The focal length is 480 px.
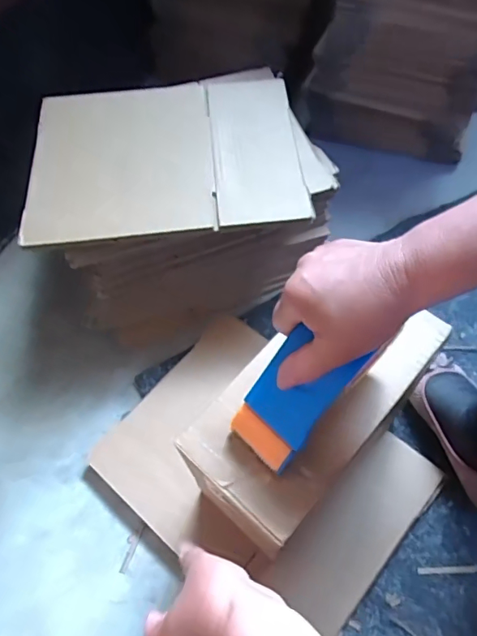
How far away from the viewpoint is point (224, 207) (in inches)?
25.07

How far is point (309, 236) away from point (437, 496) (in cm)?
42.0

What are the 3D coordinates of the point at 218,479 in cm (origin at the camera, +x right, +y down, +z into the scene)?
(-1.7, 13.7, 41.3)

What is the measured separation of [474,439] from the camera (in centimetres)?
57.2

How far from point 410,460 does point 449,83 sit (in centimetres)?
62.3

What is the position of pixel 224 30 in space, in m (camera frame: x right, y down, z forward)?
(-0.029, -0.582, 0.981)

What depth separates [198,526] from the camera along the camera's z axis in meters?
0.584

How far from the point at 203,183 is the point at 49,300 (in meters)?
0.330

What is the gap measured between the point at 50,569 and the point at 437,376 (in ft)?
1.840

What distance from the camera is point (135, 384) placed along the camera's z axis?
2.415 feet

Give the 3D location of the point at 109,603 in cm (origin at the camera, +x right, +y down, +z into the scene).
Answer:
(-15.8, 34.9, 59.1)

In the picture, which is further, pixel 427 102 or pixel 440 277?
pixel 427 102

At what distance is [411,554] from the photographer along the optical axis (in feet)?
1.945

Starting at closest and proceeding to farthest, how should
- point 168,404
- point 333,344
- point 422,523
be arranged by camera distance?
1. point 333,344
2. point 422,523
3. point 168,404

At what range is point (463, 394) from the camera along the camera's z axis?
2.000 feet

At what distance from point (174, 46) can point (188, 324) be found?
619 mm

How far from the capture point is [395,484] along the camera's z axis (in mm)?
629

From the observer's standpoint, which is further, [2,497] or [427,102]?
[427,102]

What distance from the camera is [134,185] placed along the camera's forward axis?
672 millimetres

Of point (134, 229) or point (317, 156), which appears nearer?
point (134, 229)

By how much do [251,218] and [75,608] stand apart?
530mm

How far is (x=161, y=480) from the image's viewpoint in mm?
639

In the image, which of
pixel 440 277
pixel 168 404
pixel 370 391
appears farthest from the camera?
pixel 168 404
